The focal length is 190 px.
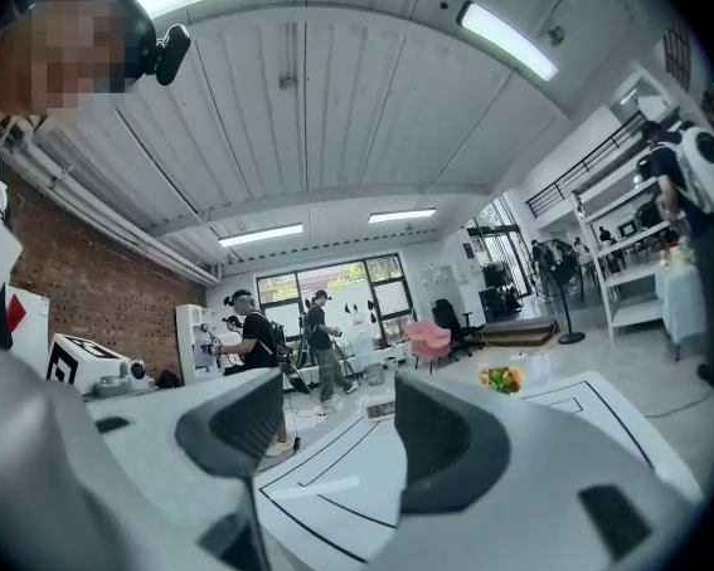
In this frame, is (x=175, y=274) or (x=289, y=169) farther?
(x=175, y=274)

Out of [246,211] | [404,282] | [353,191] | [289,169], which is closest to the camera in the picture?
[289,169]

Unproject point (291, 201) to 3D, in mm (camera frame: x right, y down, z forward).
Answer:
(-822, -1068, 2210)

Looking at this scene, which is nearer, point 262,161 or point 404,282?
point 262,161

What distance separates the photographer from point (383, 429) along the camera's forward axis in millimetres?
494

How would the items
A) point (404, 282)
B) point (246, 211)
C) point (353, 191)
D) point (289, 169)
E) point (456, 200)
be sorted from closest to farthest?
point (289, 169) < point (246, 211) < point (353, 191) < point (456, 200) < point (404, 282)

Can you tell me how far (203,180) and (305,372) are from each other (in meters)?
3.466

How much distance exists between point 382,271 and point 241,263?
3000 millimetres

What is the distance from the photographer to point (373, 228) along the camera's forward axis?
3.675 meters

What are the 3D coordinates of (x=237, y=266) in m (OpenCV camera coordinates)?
(-2.491, -0.402, 3.532)

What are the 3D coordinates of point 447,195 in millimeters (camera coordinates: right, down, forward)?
(1504, -1460, 2818)

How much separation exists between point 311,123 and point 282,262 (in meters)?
2.828

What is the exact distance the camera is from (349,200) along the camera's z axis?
2.410 metres

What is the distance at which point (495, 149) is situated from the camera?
2.021 metres

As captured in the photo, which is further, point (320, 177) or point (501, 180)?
point (501, 180)

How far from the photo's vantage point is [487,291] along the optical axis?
3.933 m

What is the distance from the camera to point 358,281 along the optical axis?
393.4 centimetres

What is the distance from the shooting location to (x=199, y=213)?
1.932 m

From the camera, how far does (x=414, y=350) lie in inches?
122.01

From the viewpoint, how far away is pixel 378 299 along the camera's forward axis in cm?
389.9

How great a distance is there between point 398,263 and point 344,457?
3.994m

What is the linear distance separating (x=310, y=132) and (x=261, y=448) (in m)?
2.076

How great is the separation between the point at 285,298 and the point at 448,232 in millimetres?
3879
